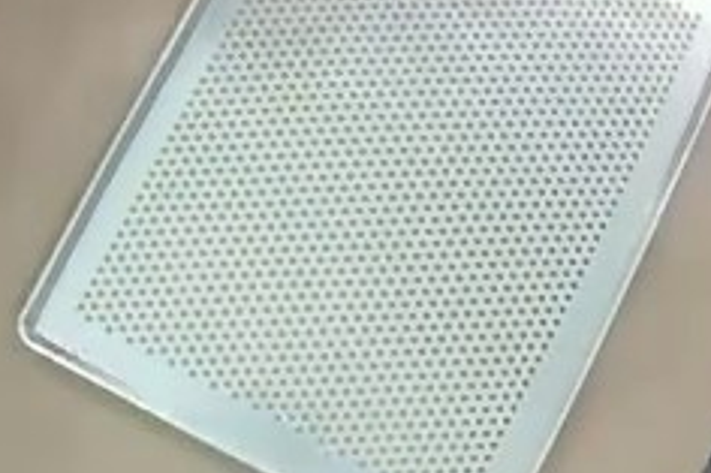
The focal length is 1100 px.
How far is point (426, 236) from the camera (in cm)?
63.0
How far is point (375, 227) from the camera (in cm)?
63.2
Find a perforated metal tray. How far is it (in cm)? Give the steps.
Pixel: (347, 254)
Endpoints: (166, 50), (625, 290)
Apparent span = sqrt((625 - 166)^2 + (290 - 50)^2) = 518 px
Physical span: about 30.8 cm
Depth = focal length * physical span / apparent span = 1100 * 30.8 / 518 = 65.4 cm
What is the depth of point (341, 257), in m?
0.632
